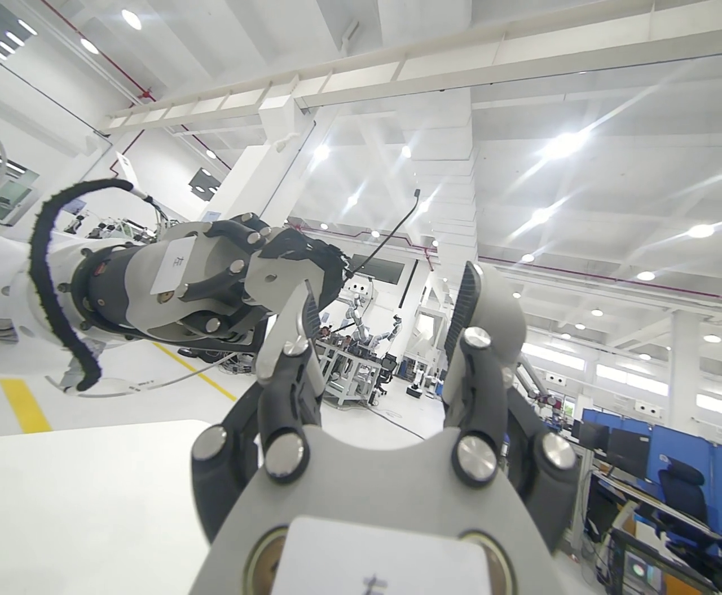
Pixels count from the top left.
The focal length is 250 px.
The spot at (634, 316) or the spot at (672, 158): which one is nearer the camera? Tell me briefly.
Should be the spot at (672, 158).
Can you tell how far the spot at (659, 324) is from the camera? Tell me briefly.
Maybe 18.2 ft.
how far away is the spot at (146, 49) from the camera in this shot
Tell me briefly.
The depth is 16.4 ft.
